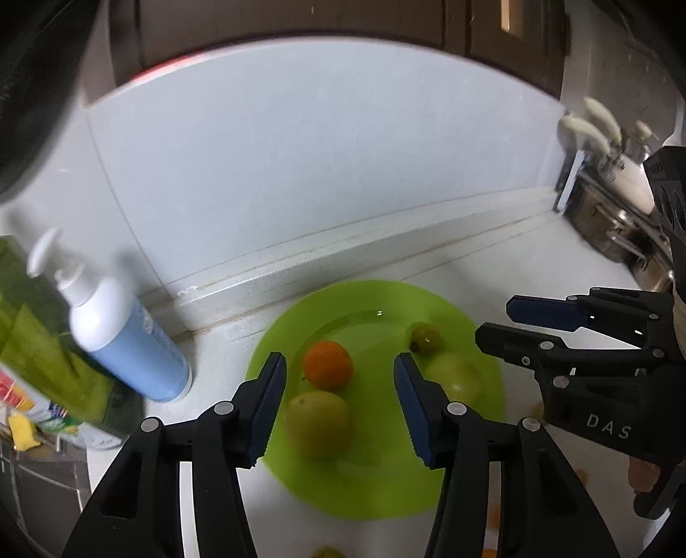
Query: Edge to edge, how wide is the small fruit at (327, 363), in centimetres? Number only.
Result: 4.0
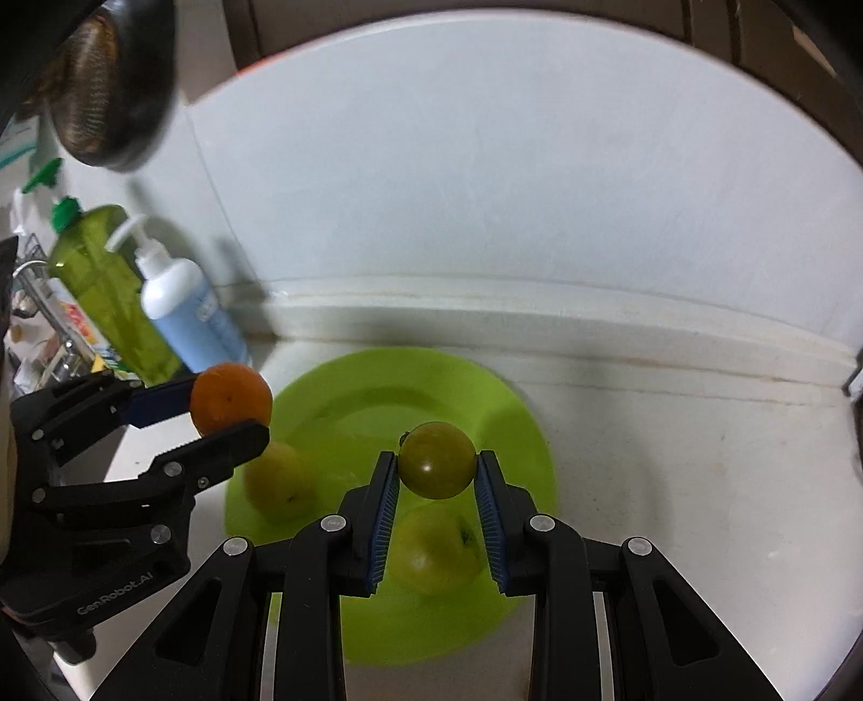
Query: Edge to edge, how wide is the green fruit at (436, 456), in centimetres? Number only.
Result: 2.7
